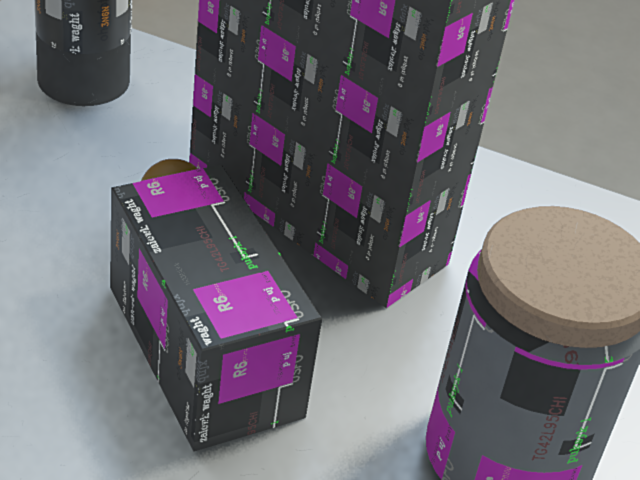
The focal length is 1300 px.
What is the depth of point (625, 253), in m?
0.574
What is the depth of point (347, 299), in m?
0.726
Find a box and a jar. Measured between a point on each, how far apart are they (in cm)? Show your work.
Box: pixel (212, 305), depth: about 60.8 cm
Jar: pixel (539, 350), depth: about 54.9 cm
Offset across the image: about 14.4 cm
Depth offset = 60.8 - 54.9 = 5.9 cm
Total distance = sqrt(offset across the image^2 + depth offset^2) = sqrt(14.4^2 + 5.9^2) = 15.6 cm
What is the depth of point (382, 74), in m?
0.645
